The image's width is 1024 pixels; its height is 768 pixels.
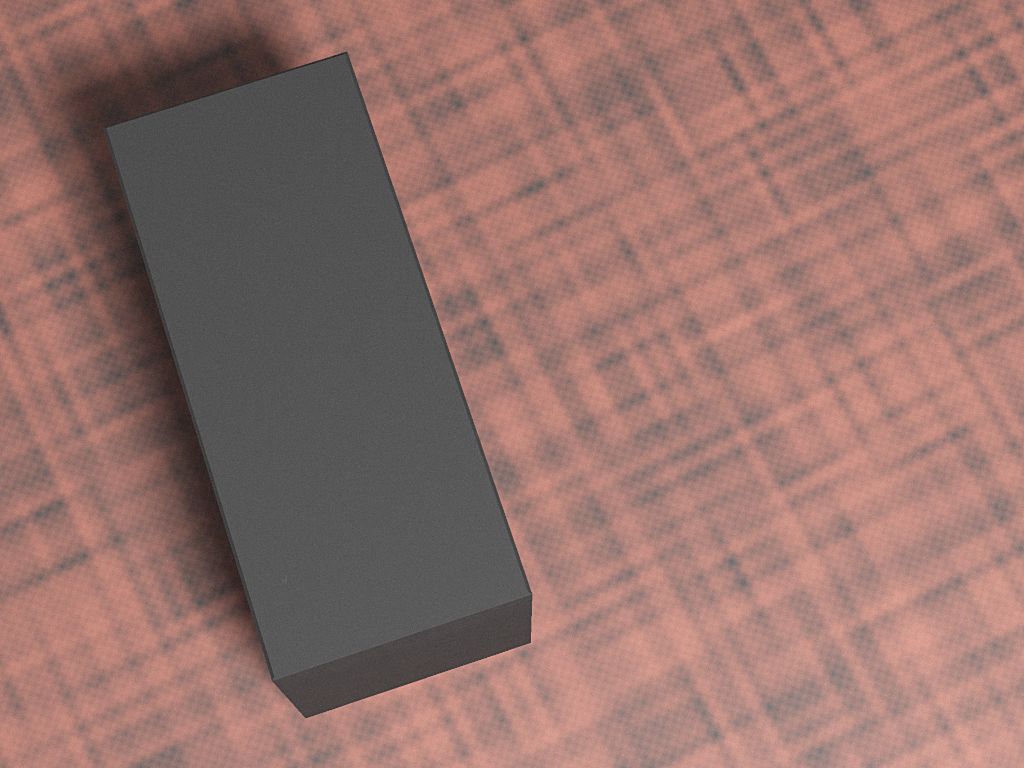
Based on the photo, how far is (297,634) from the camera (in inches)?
12.76

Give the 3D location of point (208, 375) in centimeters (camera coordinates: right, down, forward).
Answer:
(-4.7, -0.1, 33.5)

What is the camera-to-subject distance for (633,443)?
0.386 meters

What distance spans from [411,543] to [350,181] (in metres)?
0.060

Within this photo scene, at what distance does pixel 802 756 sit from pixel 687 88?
0.126m

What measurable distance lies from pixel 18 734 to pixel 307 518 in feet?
0.266

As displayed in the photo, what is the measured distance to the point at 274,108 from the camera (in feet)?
1.136

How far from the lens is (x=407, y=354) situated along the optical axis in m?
0.335

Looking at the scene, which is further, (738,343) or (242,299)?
(738,343)

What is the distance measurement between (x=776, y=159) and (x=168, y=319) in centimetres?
12.5

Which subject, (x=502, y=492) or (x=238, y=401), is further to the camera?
(x=502, y=492)

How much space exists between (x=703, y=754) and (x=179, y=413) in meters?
0.112

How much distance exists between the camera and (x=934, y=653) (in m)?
0.376

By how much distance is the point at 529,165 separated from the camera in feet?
1.313

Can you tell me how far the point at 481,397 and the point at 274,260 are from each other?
0.205ft

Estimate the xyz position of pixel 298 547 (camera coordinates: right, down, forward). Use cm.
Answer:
(-3.3, 2.5, 32.7)

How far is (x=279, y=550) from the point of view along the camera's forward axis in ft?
1.074

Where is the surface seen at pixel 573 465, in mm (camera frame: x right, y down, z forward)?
(11, 15, 385)

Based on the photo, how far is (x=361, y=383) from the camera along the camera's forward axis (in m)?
0.334

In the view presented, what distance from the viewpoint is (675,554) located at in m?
0.381
